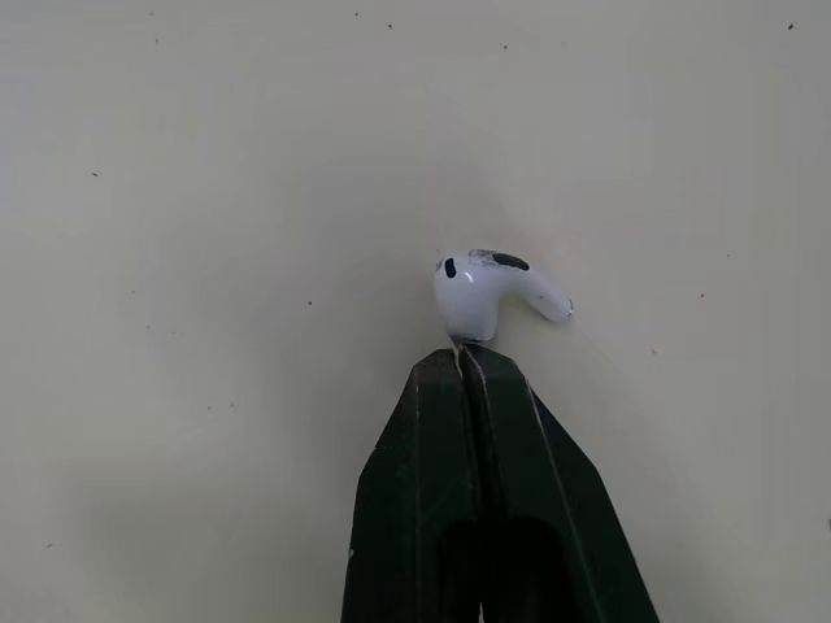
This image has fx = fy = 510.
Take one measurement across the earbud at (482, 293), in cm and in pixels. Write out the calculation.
Real span ≈ 2.2 cm
Opposite edges: (438, 306), (546, 277)
Span in pixels = √((546 - 438)² + (306 - 277)²) = 112 px
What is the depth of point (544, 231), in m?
0.10
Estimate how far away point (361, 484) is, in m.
0.06
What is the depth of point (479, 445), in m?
0.07
